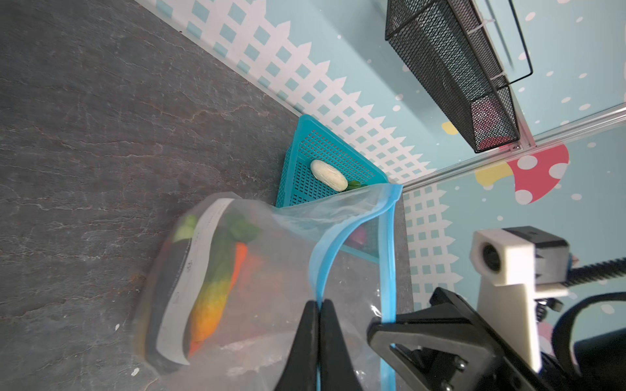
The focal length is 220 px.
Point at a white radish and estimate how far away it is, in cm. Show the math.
Position in the image: (327, 174)
Opposite edges: (310, 164), (347, 186)
Span in pixels = √((347 − 310)² + (186 − 164)²) = 43 px
True span ≈ 12.4 cm
Depth = focal length × true span / span in pixels = 220 × 12.4 / 43 = 63.4 cm
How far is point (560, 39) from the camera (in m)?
0.460
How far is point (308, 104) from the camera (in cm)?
65.9
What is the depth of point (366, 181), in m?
0.687
